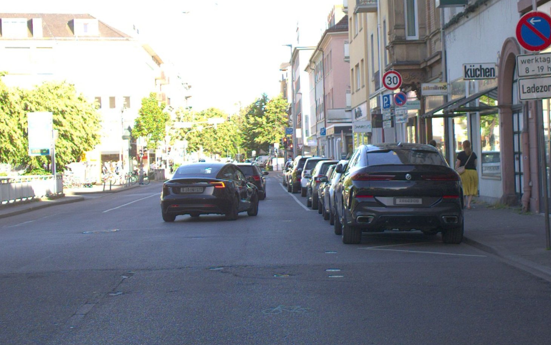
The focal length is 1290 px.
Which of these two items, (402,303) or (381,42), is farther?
(381,42)

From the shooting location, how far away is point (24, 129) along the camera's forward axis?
7555cm

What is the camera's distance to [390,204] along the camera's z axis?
2075 centimetres

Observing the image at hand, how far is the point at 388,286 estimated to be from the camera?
1488cm

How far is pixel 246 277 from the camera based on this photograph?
1634 cm

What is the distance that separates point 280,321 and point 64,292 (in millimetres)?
4012

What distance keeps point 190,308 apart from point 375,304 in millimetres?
1865

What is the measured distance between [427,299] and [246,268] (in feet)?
14.8

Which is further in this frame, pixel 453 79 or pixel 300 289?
pixel 453 79

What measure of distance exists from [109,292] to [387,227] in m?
6.93

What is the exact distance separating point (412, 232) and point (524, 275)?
17.4 feet

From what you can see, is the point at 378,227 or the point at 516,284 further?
the point at 378,227

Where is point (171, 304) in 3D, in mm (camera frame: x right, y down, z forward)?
(-1074, 1355, 13368)

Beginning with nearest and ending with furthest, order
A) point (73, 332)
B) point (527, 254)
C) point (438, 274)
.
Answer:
point (73, 332), point (438, 274), point (527, 254)

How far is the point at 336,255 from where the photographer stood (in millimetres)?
19780

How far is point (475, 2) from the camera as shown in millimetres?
34198

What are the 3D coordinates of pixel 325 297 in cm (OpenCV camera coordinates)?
(52, 132, 1368)

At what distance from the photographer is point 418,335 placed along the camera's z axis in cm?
1078

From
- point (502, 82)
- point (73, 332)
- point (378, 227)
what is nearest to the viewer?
point (73, 332)

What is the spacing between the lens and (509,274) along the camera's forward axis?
16.0 meters

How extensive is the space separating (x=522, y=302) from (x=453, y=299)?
2.33 feet

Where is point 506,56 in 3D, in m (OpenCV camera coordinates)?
(5.80, -2.88, 32.59)

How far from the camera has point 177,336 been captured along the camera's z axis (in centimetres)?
1094
